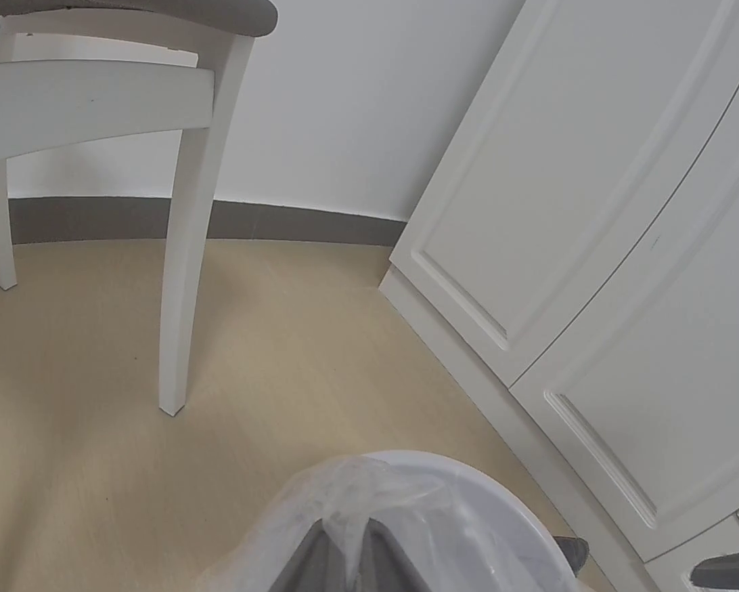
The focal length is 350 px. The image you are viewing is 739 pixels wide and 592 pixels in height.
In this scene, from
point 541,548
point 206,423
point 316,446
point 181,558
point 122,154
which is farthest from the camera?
point 122,154

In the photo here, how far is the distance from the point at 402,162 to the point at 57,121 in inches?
35.20

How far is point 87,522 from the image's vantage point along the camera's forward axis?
242 mm

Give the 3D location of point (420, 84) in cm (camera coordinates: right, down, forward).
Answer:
(12.7, -51.1, 78.5)

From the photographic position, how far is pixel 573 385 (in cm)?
52.0

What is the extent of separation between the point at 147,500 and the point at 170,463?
0.175 ft

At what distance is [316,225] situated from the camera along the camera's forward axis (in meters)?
0.907

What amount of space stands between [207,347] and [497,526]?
464mm

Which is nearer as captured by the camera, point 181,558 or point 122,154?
point 181,558

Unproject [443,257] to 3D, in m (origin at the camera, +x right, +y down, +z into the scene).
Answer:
(0.152, -0.080, 0.718)

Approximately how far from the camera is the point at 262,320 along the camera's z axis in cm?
60.7

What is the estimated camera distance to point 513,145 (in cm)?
58.9

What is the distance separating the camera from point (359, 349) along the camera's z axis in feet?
2.172

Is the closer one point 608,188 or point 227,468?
point 227,468

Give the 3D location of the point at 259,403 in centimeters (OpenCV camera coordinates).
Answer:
(-15.7, 15.1, 46.7)

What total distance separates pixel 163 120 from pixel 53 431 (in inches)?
14.77

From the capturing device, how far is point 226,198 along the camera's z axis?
0.713m

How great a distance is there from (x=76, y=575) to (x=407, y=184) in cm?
105.5

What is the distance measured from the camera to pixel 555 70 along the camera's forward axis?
1.685ft

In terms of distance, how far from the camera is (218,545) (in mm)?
291

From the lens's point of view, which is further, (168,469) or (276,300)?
(276,300)

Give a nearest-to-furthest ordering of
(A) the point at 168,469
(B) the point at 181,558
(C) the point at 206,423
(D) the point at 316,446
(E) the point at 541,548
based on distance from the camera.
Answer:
(E) the point at 541,548
(B) the point at 181,558
(A) the point at 168,469
(C) the point at 206,423
(D) the point at 316,446

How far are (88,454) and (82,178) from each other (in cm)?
48.6
